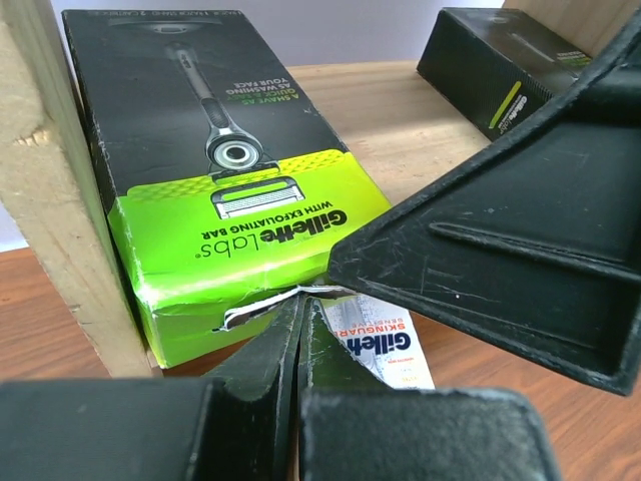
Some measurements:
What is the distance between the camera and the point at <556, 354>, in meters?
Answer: 0.088
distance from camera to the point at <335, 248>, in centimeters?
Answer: 12.3
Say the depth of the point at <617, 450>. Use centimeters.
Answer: 39.4
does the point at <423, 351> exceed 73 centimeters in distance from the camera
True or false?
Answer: False.
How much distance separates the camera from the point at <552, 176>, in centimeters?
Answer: 9.4
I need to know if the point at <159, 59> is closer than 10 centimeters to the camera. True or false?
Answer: False.
